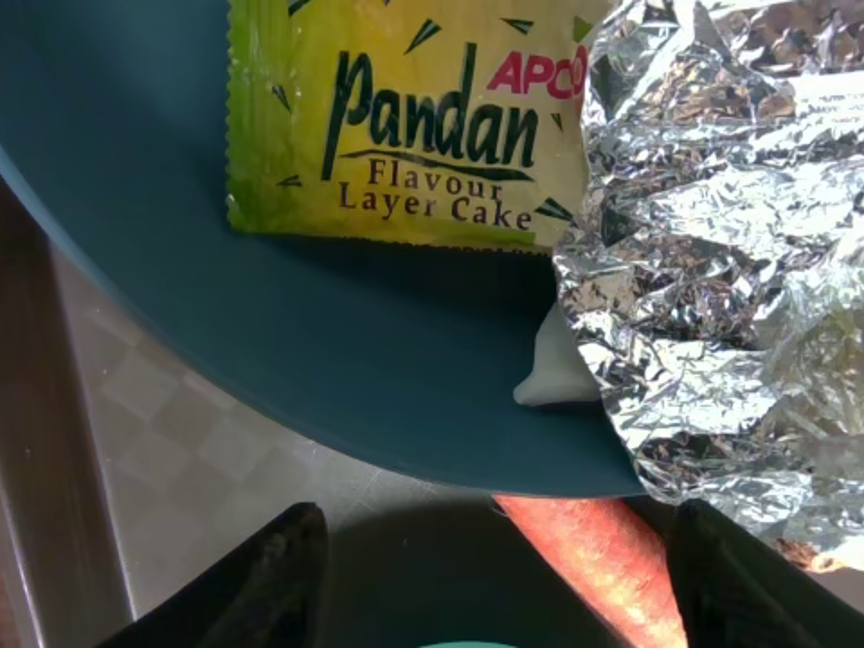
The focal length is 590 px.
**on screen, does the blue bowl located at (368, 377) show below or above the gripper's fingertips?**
above

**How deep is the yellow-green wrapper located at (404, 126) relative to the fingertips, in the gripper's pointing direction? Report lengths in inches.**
1.9

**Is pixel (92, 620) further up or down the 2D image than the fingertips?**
down

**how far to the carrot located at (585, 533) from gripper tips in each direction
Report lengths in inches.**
right by 0.8, down by 1.1, forward by 1.1

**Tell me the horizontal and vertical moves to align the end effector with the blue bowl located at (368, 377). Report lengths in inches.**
left by 0.9, up by 0.7

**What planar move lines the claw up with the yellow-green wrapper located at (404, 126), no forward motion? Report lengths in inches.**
left by 0.7, up by 2.2

